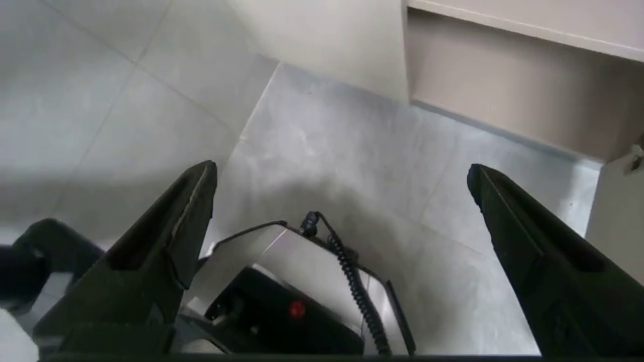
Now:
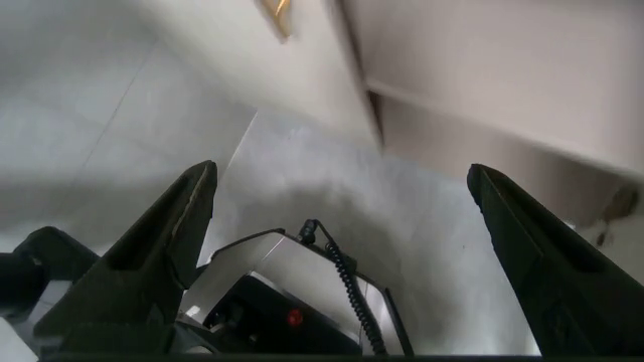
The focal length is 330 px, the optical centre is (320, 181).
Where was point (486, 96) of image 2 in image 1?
[526, 18]
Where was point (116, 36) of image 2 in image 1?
out of view
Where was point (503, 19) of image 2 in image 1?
out of view
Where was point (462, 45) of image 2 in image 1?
out of view
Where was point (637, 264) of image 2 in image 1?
out of view
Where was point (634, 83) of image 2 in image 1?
out of view
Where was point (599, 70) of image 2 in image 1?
out of view
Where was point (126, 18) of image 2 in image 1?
out of view
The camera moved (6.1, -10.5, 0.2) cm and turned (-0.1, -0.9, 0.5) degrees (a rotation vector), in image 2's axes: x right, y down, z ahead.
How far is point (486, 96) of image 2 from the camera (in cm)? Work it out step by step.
Match in image 1: (526, 18)
Lens distortion: small
With the camera's turn undone = (526, 18) rotated by (0.1, 0.9, -0.5) degrees = (532, 14)
Disparity in y = 14 − 96 = -82 px
Pixels from centre = 14 − 181 = -167 px
Depth = (focal length × move down − pixels from centre × move ahead) / disparity = (330 × (-10.5) − (-167) × 0.2) / (-82) = (-3465 − (-33.4)) / (-82) = -3431.6 / (-82) = 41.8 cm
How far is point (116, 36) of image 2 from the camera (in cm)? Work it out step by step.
Match in image 1: out of view, so can't triangulate
Depth ≈ 52.6 cm
